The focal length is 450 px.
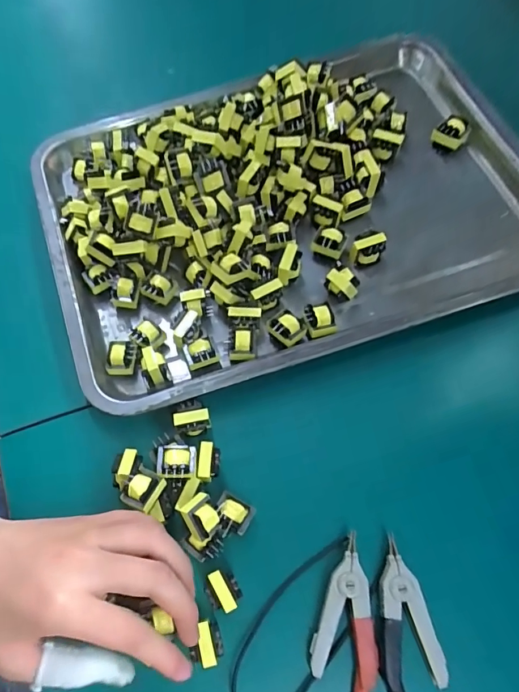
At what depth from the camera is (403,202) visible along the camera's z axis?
431mm

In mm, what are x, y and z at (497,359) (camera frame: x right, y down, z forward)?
(203, 17, 420)

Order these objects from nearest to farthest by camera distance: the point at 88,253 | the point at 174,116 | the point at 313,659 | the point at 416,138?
the point at 313,659 → the point at 88,253 → the point at 174,116 → the point at 416,138

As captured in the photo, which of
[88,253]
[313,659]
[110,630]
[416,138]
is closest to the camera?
[110,630]

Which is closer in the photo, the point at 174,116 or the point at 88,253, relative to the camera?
the point at 88,253

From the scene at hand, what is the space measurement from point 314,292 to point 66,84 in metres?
0.670

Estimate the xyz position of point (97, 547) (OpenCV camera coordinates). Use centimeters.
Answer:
(-9.0, 11.2, 22.3)

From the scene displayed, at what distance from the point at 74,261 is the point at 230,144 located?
0.506 feet

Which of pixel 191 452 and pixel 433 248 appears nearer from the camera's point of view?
pixel 191 452

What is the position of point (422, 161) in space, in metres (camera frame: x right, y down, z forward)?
(0.137, -0.153, 0.446)

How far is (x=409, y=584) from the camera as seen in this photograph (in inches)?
10.44

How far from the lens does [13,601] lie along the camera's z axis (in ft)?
0.637

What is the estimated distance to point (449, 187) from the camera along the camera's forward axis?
43.3 cm

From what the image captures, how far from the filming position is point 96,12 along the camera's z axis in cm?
60.6

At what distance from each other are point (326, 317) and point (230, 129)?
0.174 metres

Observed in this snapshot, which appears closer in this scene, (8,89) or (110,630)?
(110,630)

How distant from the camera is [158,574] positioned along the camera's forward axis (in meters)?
0.218

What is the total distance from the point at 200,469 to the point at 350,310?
0.176 metres

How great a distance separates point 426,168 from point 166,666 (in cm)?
43.8

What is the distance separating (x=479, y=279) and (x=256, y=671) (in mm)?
325

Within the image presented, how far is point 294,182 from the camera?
1.244 feet

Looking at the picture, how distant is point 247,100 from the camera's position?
1.439ft

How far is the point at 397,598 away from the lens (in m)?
0.262
